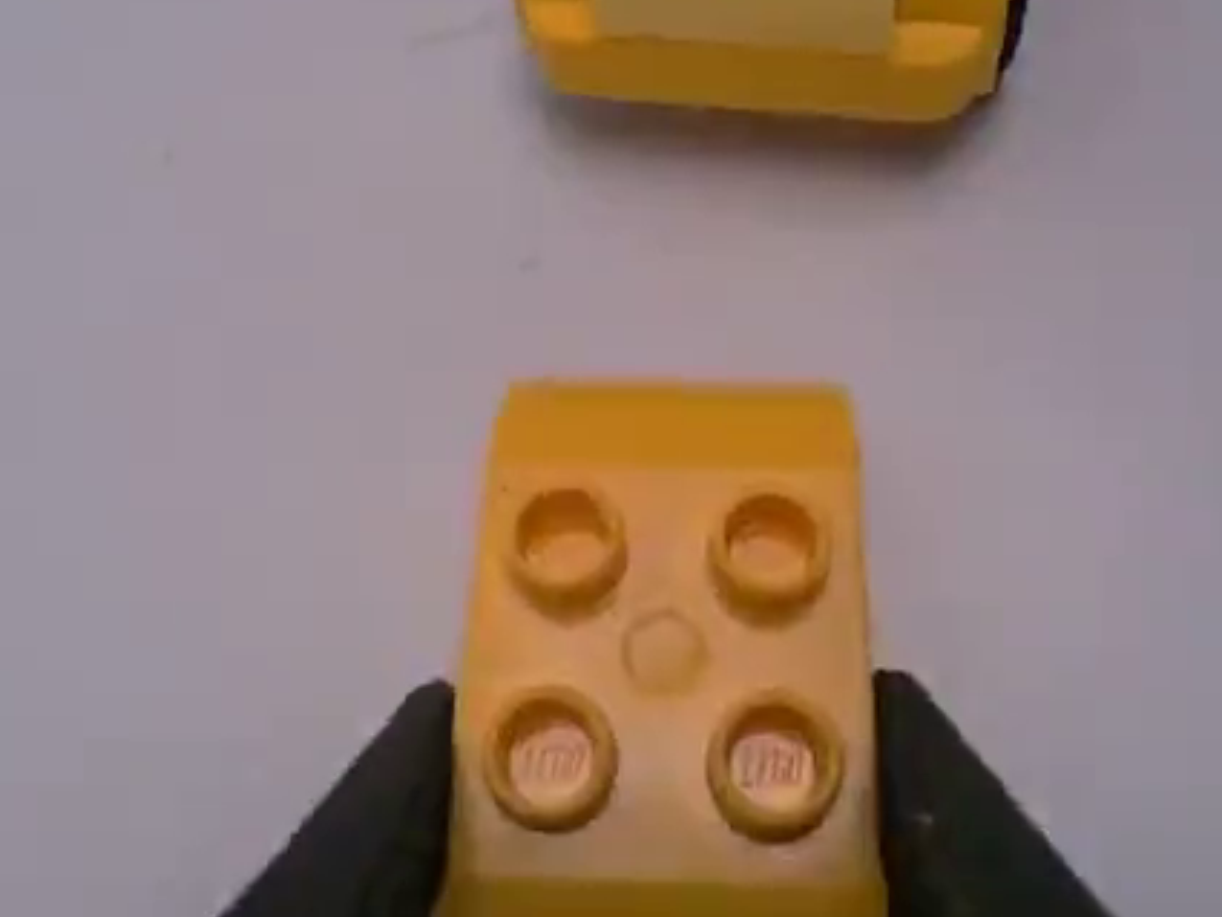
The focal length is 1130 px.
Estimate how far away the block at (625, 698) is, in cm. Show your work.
Physical size ~ 3.1 cm
Edges: (458, 698), (869, 698)
Size in pixels = 869 - 458 = 411 px
Distance = focal length * physical size / size in pixels = 1130 * 3.1 / 411 = 8.5 cm
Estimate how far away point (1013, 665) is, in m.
0.104
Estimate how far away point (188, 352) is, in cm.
13.1
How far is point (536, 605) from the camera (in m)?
0.089
